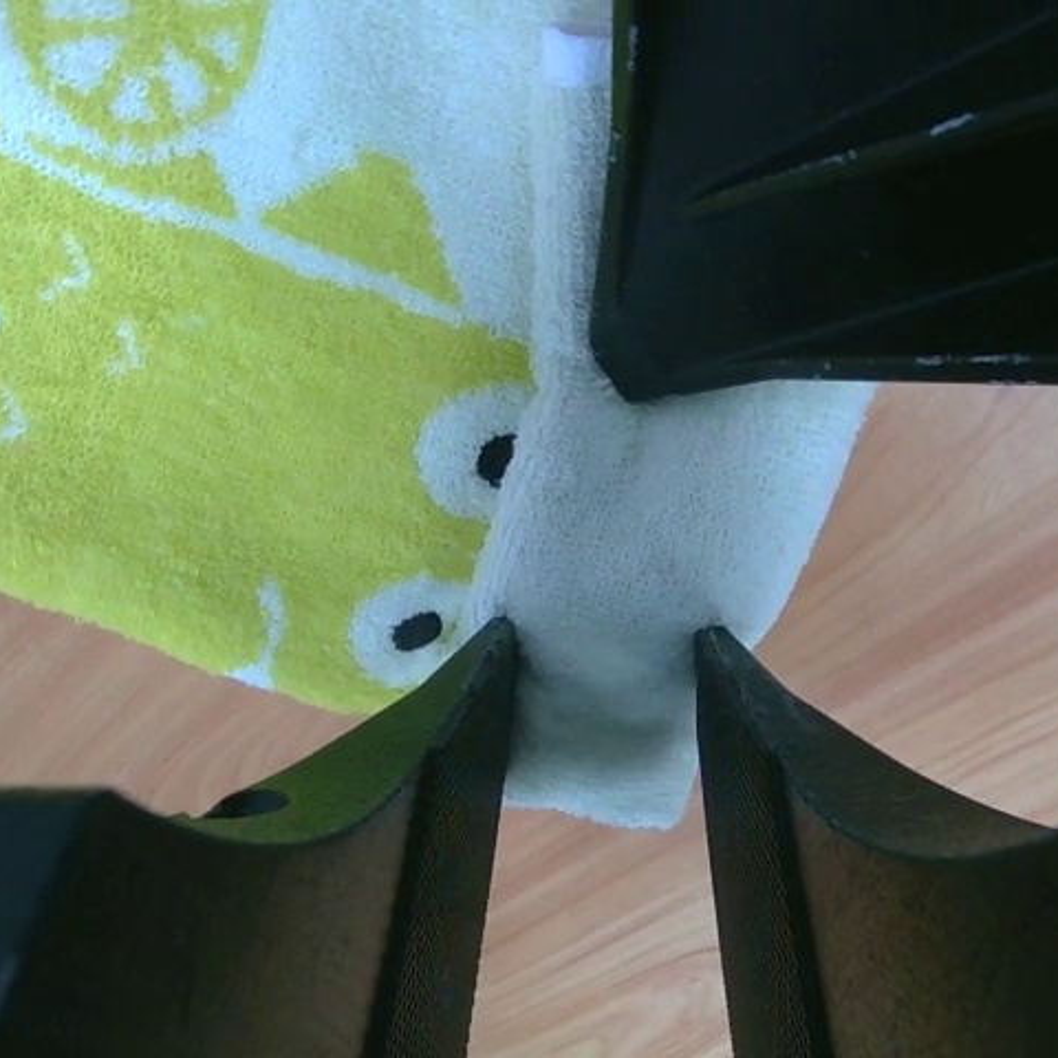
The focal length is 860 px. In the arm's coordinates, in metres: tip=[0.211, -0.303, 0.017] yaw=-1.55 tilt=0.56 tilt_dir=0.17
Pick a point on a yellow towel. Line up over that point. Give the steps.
Yellow towel: at (206, 408)
Going straight down, the gripper lands at: (603, 653)
Offset right in the image ~ -0.064 m
Offset up in the image ~ 0.042 m
Image right, in the arm's axes = (cos(yaw), sin(yaw)) = (cos(-1.55), sin(-1.55)) = (0.021, -1.000)
Image up, in the arm's axes = (-sin(yaw), cos(yaw)) = (1.000, 0.021)
Move = offset right * image right + offset up * image up = -0.064 * (0.021, -1.000) + 0.042 * (1.000, 0.021) = (0.041, 0.065) m
Target = tip + move = (0.211, -0.303) + (0.041, 0.065) = (0.252, -0.238) m
Distance to move = sqrt(0.041**2 + 0.065**2) = 0.077 m
Lined up to begin with (within 0.02 m)? 0.077 >= 0.02, so no
